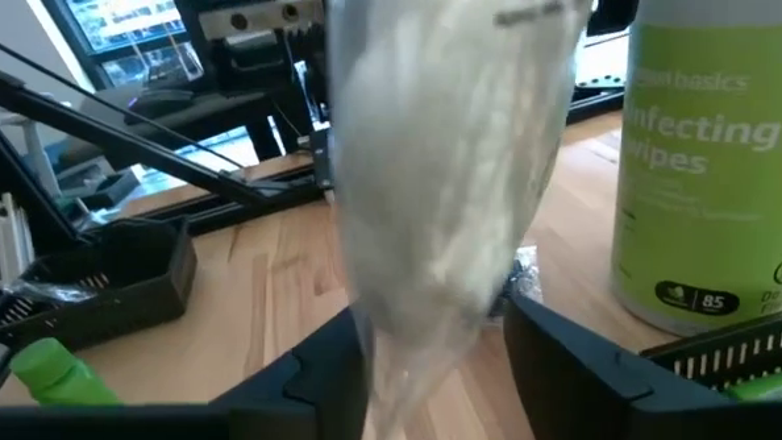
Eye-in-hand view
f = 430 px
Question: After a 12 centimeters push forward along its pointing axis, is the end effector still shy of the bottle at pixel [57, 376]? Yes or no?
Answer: No

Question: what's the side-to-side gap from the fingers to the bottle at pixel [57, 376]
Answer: Left 20 centimeters

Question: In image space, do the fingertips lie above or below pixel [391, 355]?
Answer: Above

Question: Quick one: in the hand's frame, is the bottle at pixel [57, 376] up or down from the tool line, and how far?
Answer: Down 9 centimeters

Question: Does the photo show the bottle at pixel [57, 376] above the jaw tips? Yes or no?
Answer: No

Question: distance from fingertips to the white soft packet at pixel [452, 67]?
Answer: 6 centimeters

